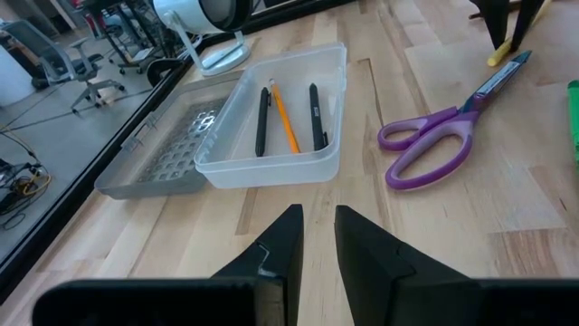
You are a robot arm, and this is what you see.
For the log: distance between the surface at (40, 276) and the surface at (493, 153)? Answer: 42.8 cm
nearer the camera? the surface at (348, 226) or the surface at (507, 64) Answer: the surface at (348, 226)
The surface at (40, 276) closer than 40 cm to the lens? Return a boolean. Answer: true
How far does the surface at (394, 35) lie from the point of view of this shot? Answer: 42.3 cm
Answer this for the image: the surface at (507, 105) closer to the camera than the surface at (31, 43)? Return a boolean. Answer: true
From the camera, how far is the surface at (493, 153)? Answer: 22.3 cm
